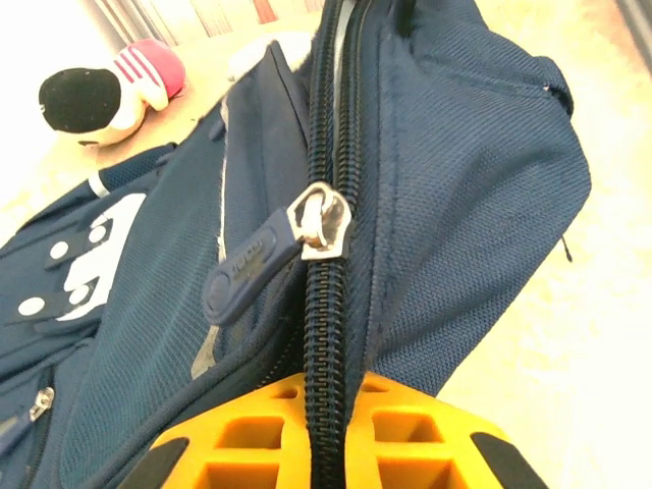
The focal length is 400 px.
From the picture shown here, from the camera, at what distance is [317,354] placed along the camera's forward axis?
0.07m

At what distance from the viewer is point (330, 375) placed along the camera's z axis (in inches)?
2.77

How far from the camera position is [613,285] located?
225 mm

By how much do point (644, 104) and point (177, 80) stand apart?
0.49 meters

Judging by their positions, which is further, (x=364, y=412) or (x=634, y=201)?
(x=634, y=201)

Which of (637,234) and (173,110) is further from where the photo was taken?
(173,110)

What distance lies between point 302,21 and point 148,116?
25.3 cm

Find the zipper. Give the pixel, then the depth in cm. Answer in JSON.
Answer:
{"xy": [328, 306], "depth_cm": 7.4}

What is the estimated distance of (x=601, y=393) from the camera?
0.20 meters

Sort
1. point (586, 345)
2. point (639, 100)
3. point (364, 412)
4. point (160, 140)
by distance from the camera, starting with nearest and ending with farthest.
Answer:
point (364, 412), point (586, 345), point (639, 100), point (160, 140)

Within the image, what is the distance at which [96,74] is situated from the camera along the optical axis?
452mm

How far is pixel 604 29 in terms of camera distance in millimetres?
363

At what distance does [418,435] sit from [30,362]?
0.28 meters

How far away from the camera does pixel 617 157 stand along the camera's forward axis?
0.28 metres

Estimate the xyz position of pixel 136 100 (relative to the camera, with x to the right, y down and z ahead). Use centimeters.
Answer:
(-22.4, -17.3, 47.5)

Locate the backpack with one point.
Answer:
(457, 153)

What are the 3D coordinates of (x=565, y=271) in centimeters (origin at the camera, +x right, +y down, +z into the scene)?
(14.7, 1.6, 23.9)

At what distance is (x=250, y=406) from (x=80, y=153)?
0.57 meters

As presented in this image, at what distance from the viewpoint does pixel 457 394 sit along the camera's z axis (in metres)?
0.22
